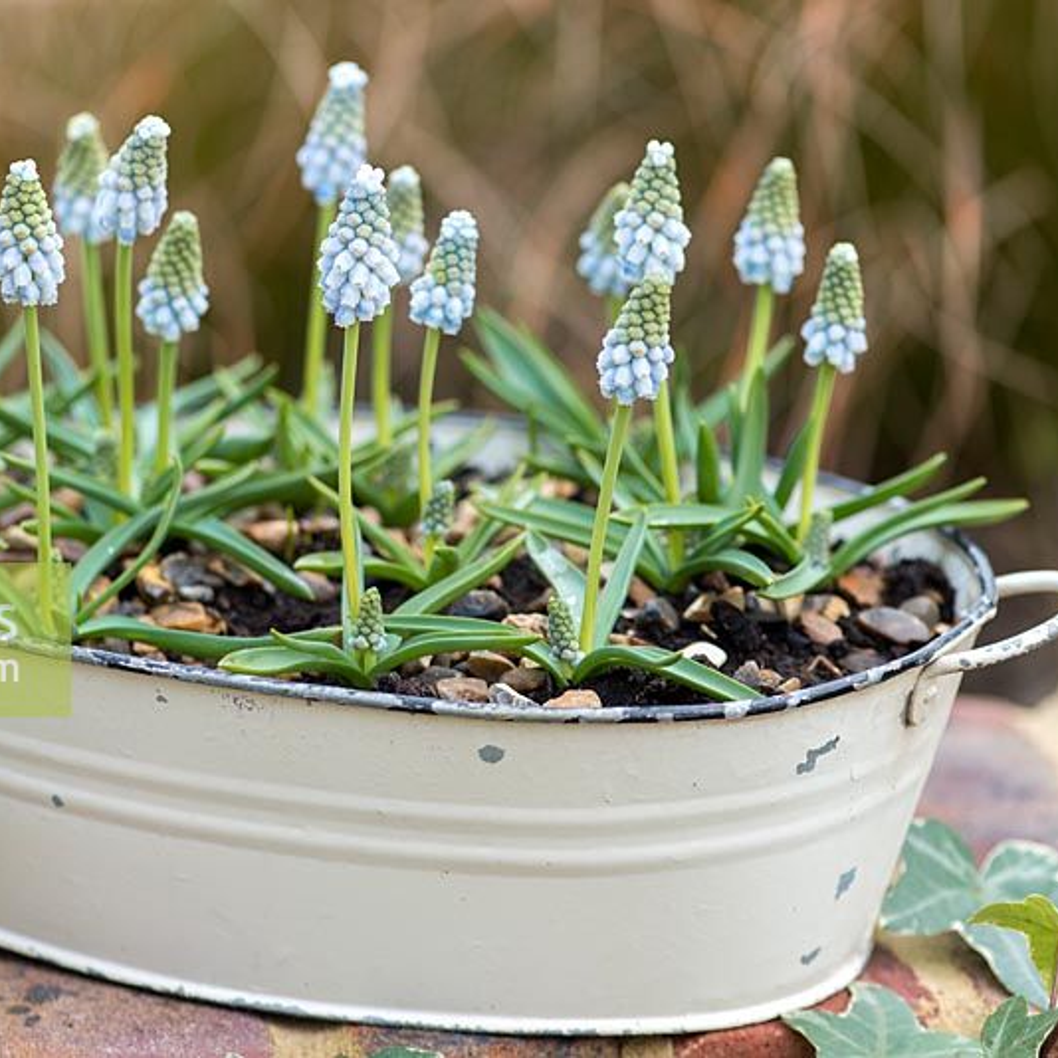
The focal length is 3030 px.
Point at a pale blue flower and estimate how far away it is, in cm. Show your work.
Pixel: (359, 252)
Edge pixels: (349, 325), (369, 165)
Size in pixels = sqrt((369 - 349)^2 + (325 - 165)^2) = 161 px
Actual size: about 4.0 cm
Depth = focal length * actual size / size in pixels = 3030 * 4.0 / 161 = 75.3 cm
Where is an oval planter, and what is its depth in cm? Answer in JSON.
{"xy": [426, 827], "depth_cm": 76.9}
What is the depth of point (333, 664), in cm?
77.0
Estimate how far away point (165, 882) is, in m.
0.80
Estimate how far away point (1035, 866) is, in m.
0.88
